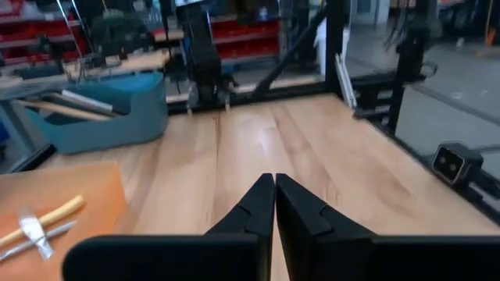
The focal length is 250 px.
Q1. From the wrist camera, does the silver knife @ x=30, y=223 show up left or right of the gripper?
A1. left

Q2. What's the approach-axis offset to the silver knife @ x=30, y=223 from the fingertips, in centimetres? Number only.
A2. 20.2

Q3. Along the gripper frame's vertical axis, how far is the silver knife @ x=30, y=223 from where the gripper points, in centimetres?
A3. 17.8 down

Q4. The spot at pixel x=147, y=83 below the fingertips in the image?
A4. no

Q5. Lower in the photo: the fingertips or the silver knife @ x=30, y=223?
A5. the silver knife @ x=30, y=223

